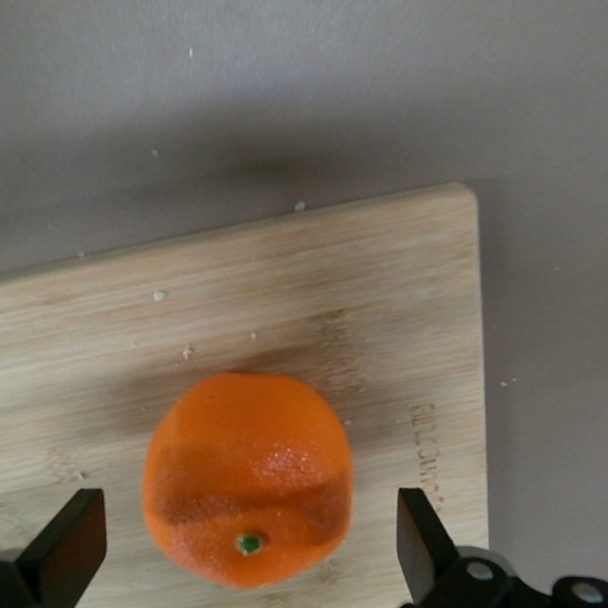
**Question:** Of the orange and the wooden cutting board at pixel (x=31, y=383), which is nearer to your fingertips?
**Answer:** the orange

